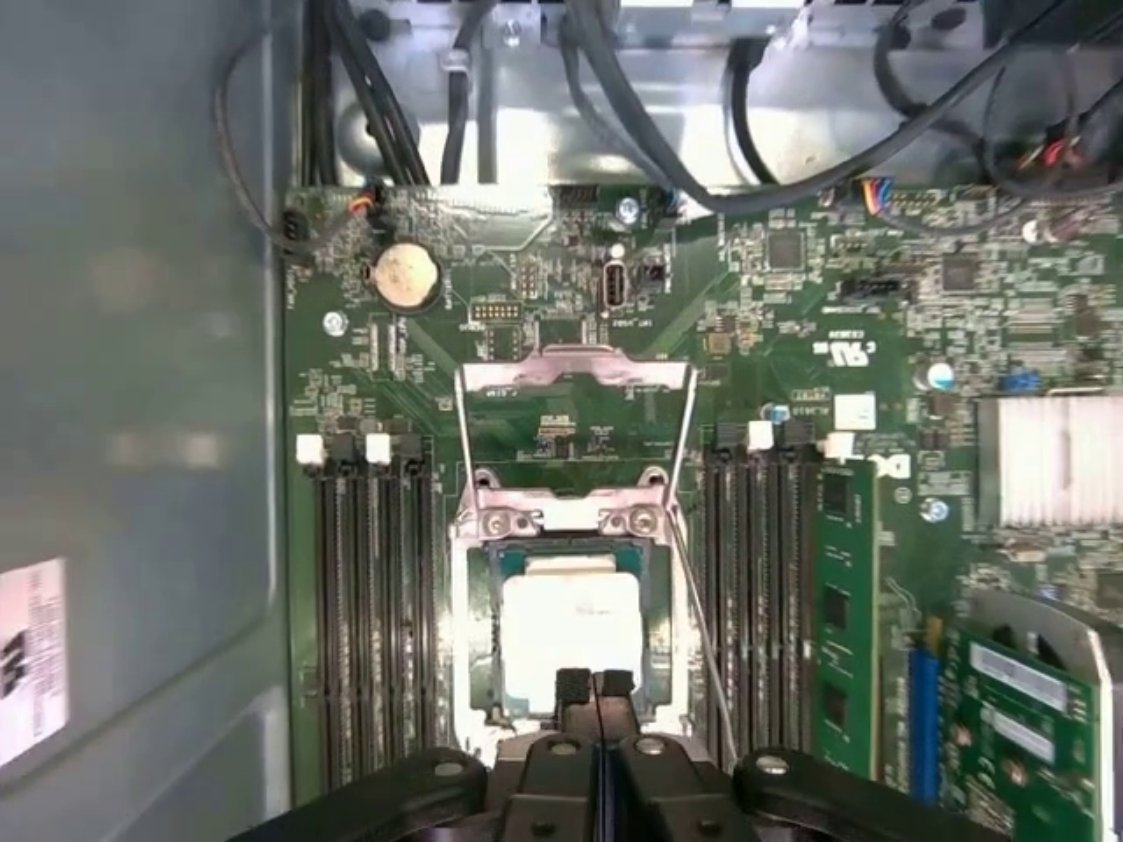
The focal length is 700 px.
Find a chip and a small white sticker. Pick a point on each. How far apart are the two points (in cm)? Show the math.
Chip: at (785, 244), depth ~ 22.9 cm
Small white sticker: at (32, 597), depth ~ 11.5 cm
Offset in the image plane ~ 18.6 cm
Depth offset = 22.9 - 11.5 = 11.4 cm
Distance = sqrt(offset in the image plane**2 + depth offset**2) = sqrt(18.6**2 + 11.4**2) = 21.8 cm
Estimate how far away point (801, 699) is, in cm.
22.7
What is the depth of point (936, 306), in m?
0.231
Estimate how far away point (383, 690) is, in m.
0.223
